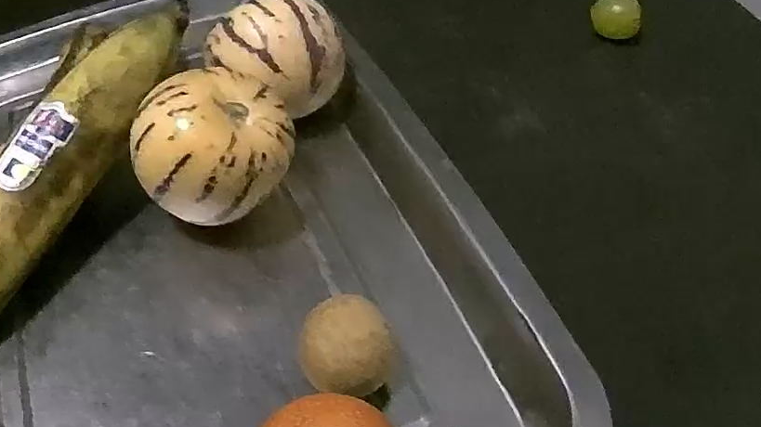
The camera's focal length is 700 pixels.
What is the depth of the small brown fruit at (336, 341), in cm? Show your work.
Real size ≈ 2.7 cm
Endpoints: (301, 332), (400, 360)
Size in pixels = √((400 - 301)² + (360 - 332)²) = 103 px
Distance from the camera = focal length · real size / size in pixels = 700 · 2.7 / 103 = 18.3 cm
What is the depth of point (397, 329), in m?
0.204
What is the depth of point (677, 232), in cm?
22.8
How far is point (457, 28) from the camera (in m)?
0.316
